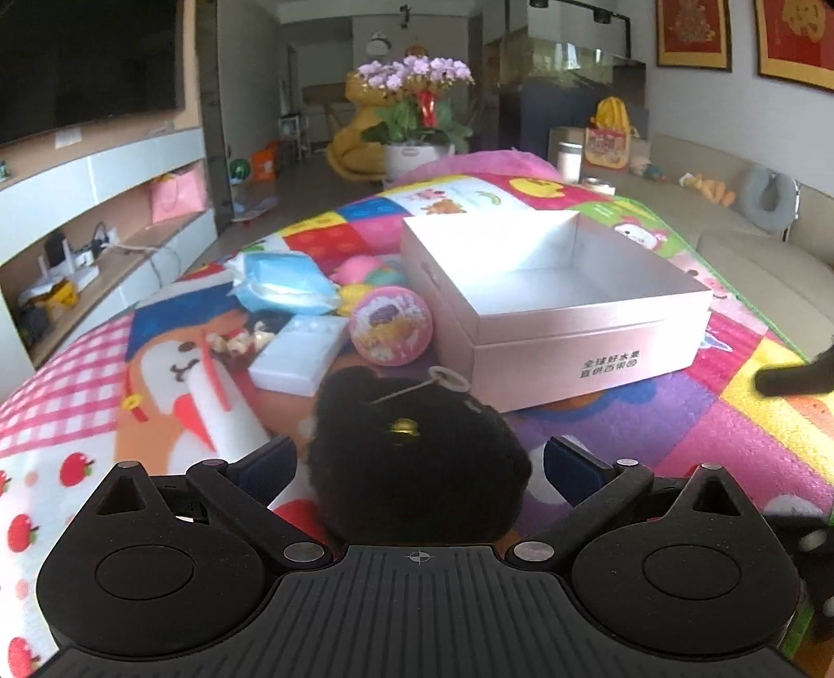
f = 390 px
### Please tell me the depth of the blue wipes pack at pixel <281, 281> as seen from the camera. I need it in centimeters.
That's 27.3 centimeters.

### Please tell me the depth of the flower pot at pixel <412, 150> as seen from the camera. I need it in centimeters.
That's 119.1 centimeters.

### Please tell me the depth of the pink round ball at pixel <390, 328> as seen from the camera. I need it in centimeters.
That's 26.1 centimeters.

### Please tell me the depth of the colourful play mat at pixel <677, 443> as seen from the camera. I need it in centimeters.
That's 20.3 centimeters.

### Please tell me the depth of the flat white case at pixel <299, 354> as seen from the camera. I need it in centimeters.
That's 25.7 centimeters.

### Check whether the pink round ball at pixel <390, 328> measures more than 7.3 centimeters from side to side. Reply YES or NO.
NO

